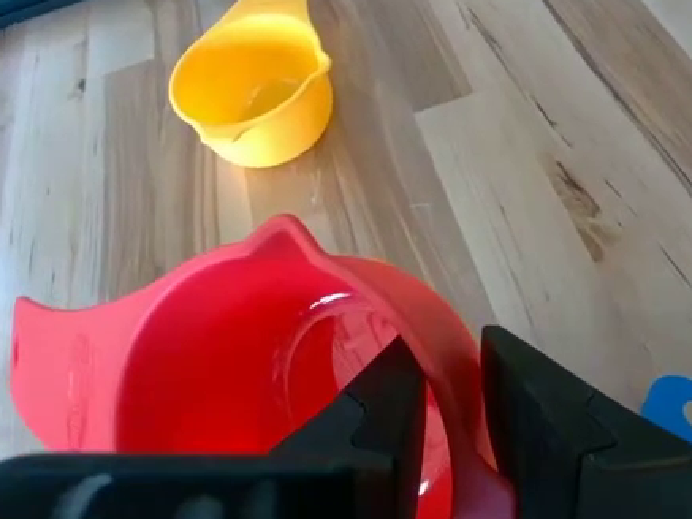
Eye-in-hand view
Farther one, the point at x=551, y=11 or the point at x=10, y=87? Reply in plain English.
The point at x=10, y=87 lies farther out.
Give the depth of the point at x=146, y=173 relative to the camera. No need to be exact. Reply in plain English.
That's 0.28 meters.
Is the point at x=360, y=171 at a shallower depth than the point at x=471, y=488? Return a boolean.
False
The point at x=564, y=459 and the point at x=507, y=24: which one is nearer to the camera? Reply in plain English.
Looks like the point at x=564, y=459.
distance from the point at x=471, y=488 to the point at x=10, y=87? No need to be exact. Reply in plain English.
Looks like 0.38 meters.
